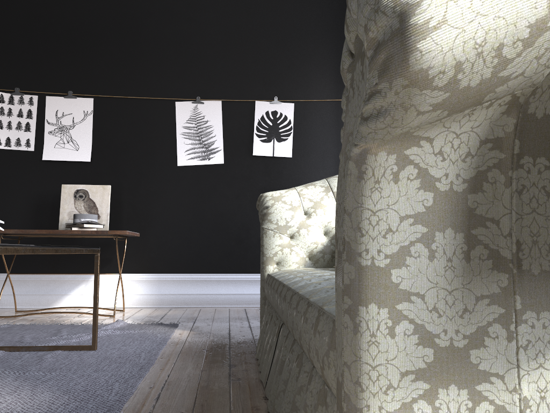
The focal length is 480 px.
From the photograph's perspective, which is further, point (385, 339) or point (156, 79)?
point (156, 79)

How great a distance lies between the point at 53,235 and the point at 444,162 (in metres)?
3.84

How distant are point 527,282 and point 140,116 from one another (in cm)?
455

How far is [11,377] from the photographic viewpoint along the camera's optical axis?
2019mm

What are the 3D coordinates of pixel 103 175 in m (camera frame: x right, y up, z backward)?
(-1.70, 0.40, -4.71)

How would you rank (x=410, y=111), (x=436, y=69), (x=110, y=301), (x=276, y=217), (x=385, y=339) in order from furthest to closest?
(x=110, y=301)
(x=276, y=217)
(x=385, y=339)
(x=410, y=111)
(x=436, y=69)

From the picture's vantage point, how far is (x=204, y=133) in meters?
4.84

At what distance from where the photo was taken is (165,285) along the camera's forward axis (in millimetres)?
4673

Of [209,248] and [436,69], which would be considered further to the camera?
[209,248]

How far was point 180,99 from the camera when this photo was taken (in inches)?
190

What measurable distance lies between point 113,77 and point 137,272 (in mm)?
1968

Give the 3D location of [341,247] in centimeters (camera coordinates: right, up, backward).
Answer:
(11, -5, -79)

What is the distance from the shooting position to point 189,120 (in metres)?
4.84

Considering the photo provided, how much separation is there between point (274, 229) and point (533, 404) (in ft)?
7.45

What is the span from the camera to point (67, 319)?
3.78 m

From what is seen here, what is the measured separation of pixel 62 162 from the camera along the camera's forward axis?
4.68 meters

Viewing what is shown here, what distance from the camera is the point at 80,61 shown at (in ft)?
15.7

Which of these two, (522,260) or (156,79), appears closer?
(522,260)

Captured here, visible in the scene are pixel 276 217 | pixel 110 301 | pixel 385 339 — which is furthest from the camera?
pixel 110 301

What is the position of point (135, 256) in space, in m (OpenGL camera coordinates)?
(-1.38, -0.39, -4.68)

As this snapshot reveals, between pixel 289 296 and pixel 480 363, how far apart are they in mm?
925

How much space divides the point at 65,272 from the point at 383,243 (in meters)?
4.49

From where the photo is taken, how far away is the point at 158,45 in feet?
16.0
